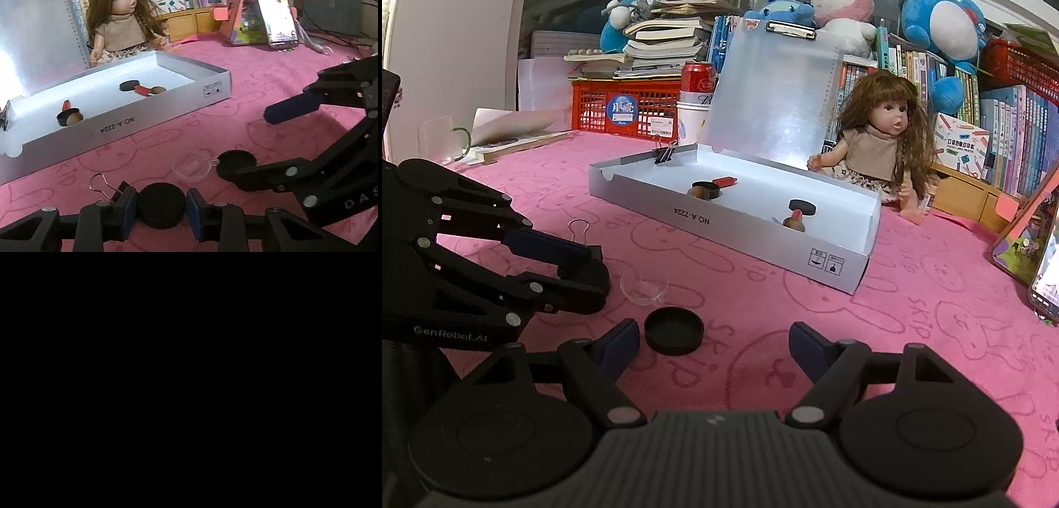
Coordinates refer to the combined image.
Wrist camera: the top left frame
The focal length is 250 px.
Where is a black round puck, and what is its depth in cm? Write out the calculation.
Location: (161, 202)
Endpoints: (160, 229), (162, 182)
Apparent span = √((162 − 160)² + (229 − 182)²) = 47 px
Actual span ≈ 3.2 cm
Depth = focal length × actual span ÷ apparent span = 250 × 3.2 ÷ 47 = 17.0 cm
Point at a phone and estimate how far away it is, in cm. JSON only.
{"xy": [277, 15], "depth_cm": 48.4}
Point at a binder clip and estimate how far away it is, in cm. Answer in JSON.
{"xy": [105, 187], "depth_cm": 20.9}
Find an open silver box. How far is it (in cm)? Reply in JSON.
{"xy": [110, 127], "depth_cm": 26.0}
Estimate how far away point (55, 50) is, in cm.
50.4
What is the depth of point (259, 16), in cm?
53.3
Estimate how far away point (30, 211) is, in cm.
19.1
